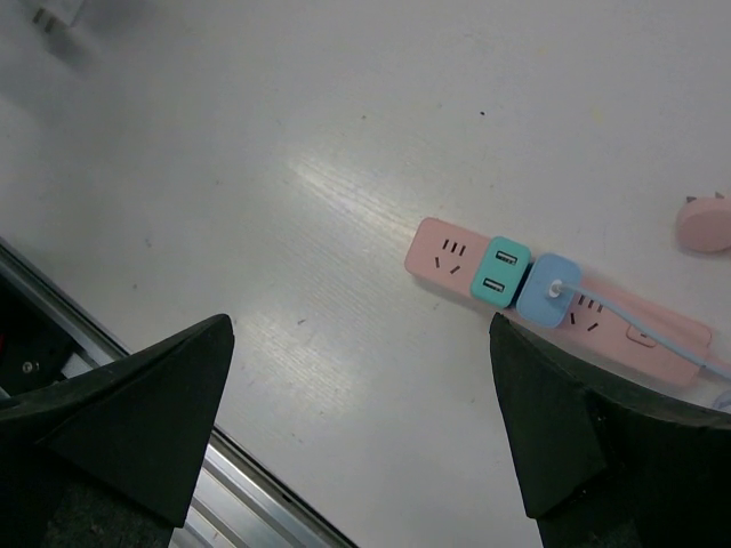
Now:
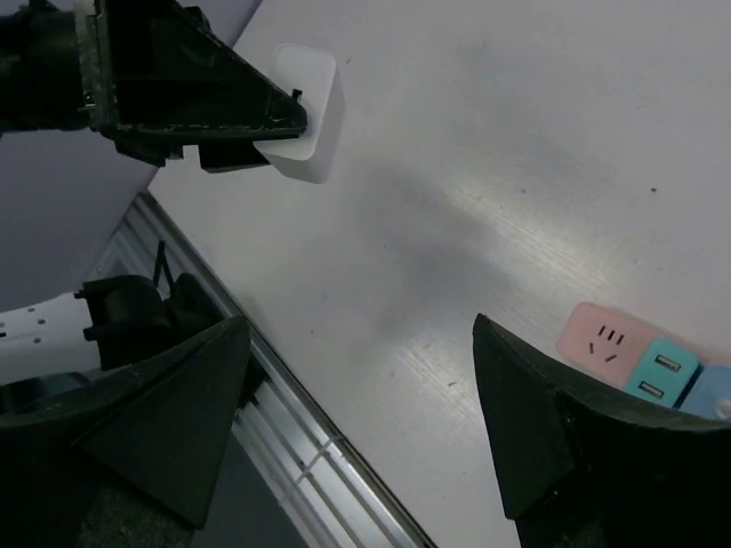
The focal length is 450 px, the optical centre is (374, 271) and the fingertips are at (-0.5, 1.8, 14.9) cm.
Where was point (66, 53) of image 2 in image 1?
out of view
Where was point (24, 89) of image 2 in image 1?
out of view
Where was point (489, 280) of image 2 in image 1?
[334, 207]
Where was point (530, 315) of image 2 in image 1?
[377, 237]
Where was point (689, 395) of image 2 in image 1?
[526, 284]
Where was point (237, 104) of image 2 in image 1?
out of view
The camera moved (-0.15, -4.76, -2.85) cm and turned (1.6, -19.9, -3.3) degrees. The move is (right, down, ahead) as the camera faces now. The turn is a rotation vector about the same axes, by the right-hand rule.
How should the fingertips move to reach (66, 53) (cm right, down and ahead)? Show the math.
In image 1: out of view, so can't triangulate
Depth by eye ~ 21.6 cm
Right of the camera ~ -15.0 cm
Down from the camera ~ -10.7 cm
Offset = (right, down, depth) - fingertips = (-15.0, -10.7, 21.6) - (-0.5, 1.8, 14.9) = (-14.5, -12.5, 6.7) cm
Would the fingertips close on that exact spot? no
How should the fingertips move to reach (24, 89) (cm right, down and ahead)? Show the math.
In image 1: out of view, so can't triangulate
Depth by eye ~ 22.1 cm
Right of the camera ~ -17.4 cm
Down from the camera ~ -9.1 cm
Offset = (right, down, depth) - fingertips = (-17.4, -9.1, 22.1) - (-0.5, 1.8, 14.9) = (-16.9, -10.9, 7.2) cm
Would the fingertips close on that exact spot? no
